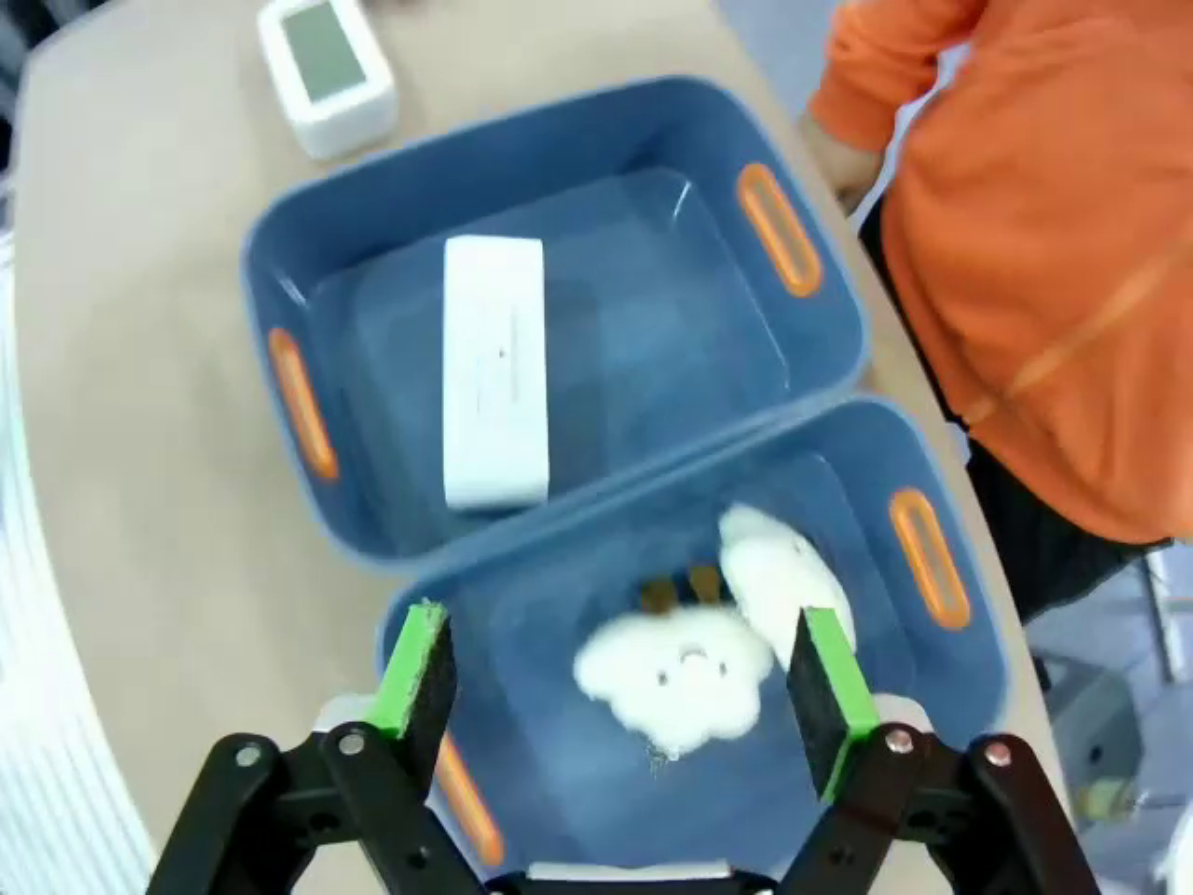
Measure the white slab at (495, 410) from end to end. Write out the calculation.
True span ~ 13.0 cm
Opposite edges: (495, 237), (495, 506)
Span in the image = 506 - 237 = 269 px
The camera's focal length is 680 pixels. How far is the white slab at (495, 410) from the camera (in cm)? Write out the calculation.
Distance from the camera = focal length * true span / span in the image = 680 * 13.0 / 269 = 32.9 cm
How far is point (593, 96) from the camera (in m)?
0.322
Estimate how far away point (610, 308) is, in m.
0.394
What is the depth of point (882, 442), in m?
0.334
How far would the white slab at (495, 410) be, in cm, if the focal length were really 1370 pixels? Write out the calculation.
Distance from the camera = focal length * true span / span in the image = 1370 * 13.0 / 269 = 66.2 cm
